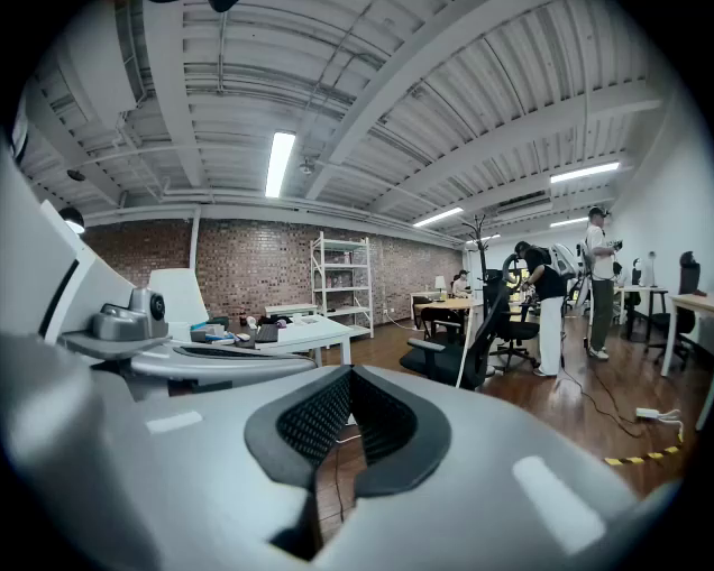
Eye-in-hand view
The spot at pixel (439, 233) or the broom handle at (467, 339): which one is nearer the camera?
The broom handle at (467, 339)
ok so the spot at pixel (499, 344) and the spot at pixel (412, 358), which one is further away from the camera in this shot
The spot at pixel (499, 344)
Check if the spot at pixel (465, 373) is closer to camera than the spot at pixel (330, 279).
Yes
